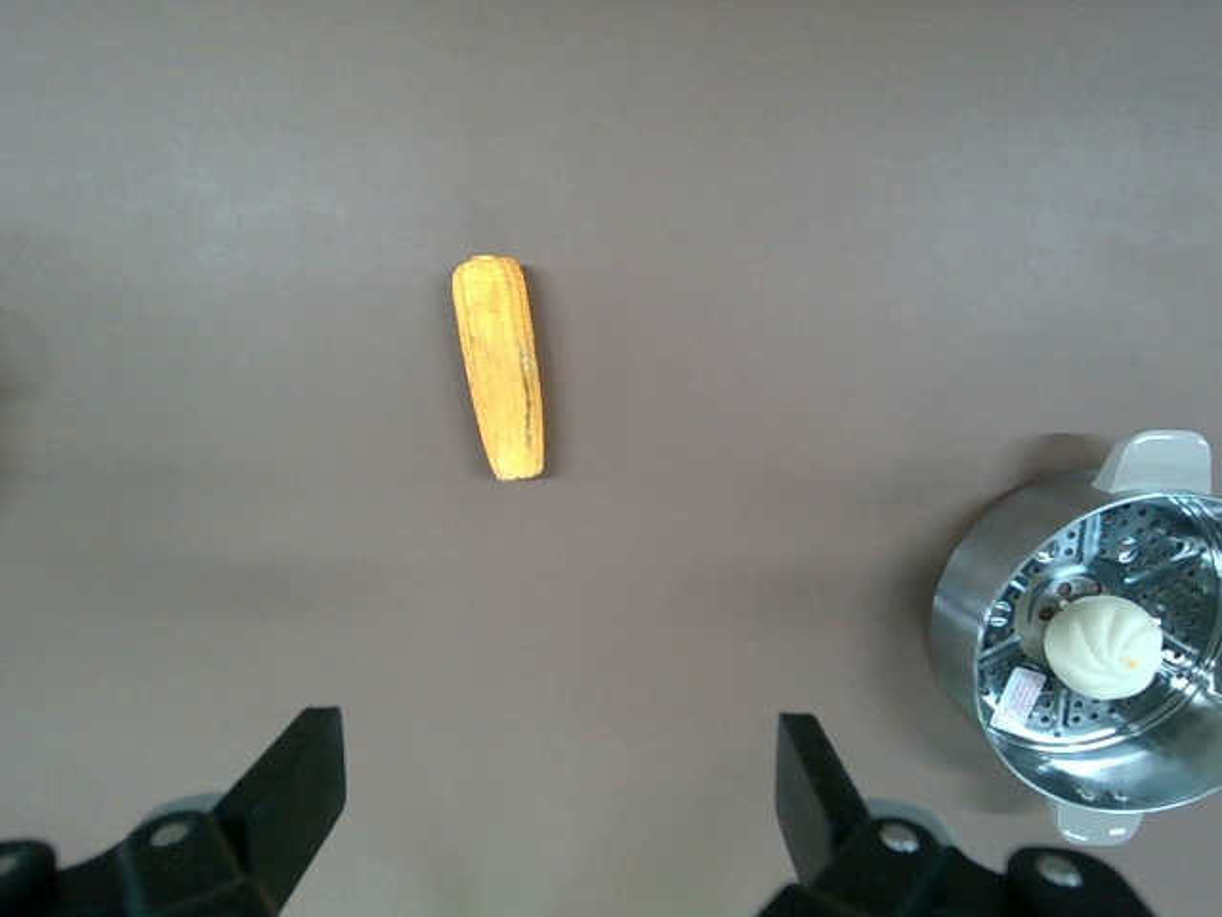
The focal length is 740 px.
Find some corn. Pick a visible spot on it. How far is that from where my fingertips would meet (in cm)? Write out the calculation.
Where the fingertips would meet: at (567, 730), depth ≈ 16.4 cm
Corn: at (489, 285), depth ≈ 48.6 cm
Forward = object depth - fingertip depth = 48.6 - 16.4 = 32.2 cm
Right of the fingertips ≈ -7.2 cm
Down from the fingertips ≈ -17.5 cm
Total distance = √(forward² + right² + down²) = √(32.2² + (-7.2)² + (-17.5)²) = 37.3 cm
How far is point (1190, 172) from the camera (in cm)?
51.2
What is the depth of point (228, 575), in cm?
57.7
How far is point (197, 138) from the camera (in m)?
0.51
